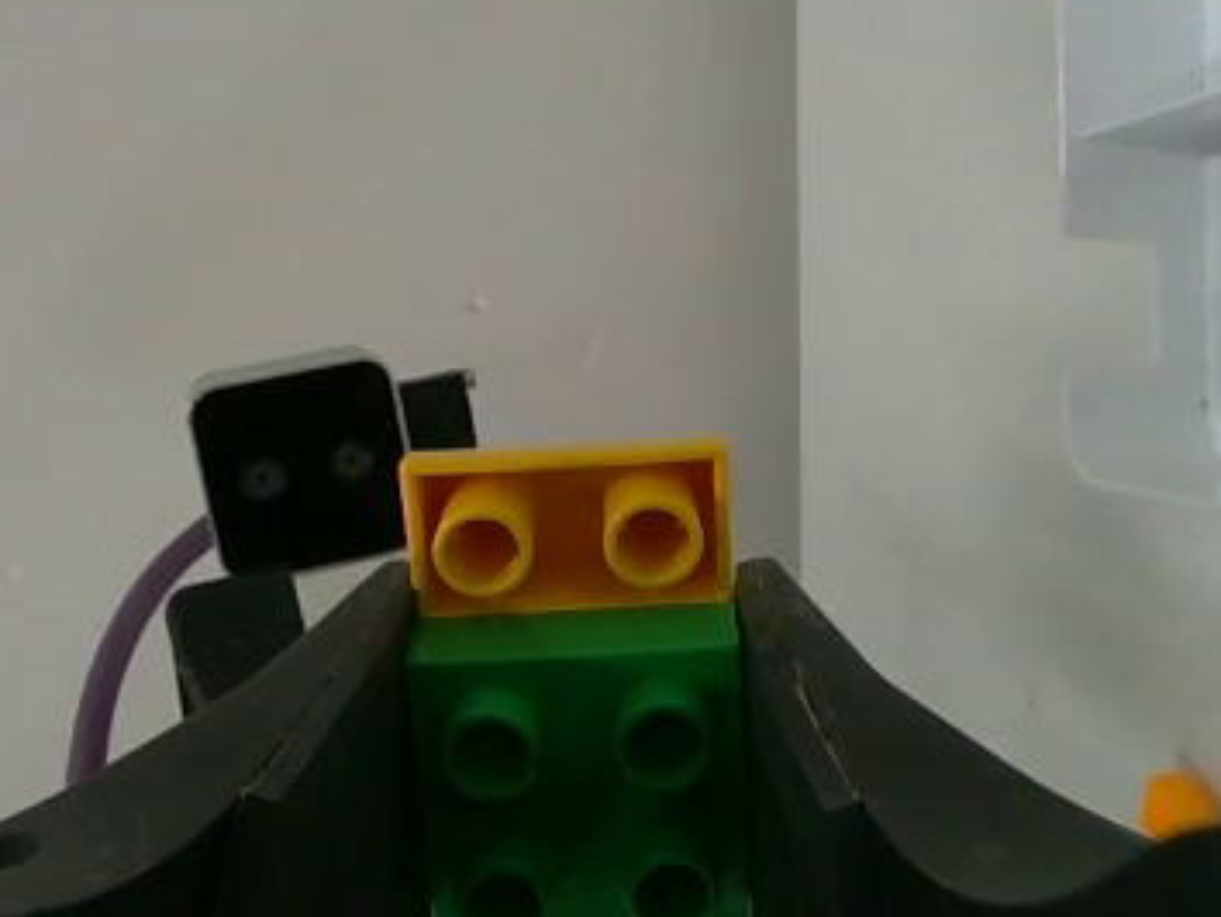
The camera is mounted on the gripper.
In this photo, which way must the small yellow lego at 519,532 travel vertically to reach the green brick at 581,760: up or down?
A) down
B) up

A

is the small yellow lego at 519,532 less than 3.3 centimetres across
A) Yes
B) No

A

